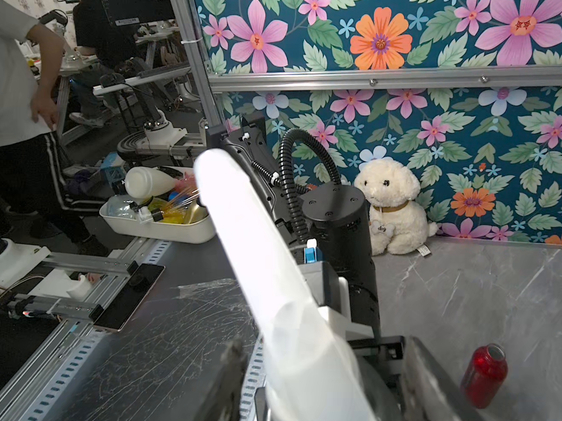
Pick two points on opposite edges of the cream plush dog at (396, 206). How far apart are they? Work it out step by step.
Real size ≈ 22.2 cm
Edge pixels: (384, 158), (408, 252)
Size in the image = √((408 - 384)² + (252 - 158)²) = 97 px
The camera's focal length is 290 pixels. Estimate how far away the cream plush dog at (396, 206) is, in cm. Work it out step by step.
Distance from the camera = focal length × real size / size in the image = 290 × 22.2 / 97 = 66.4 cm
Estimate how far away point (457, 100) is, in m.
0.61
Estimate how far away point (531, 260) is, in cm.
67.7
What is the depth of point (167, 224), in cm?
76.8
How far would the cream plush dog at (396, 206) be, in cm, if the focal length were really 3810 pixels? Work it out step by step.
Distance from the camera = focal length × real size / size in the image = 3810 × 22.2 / 97 = 872.0 cm
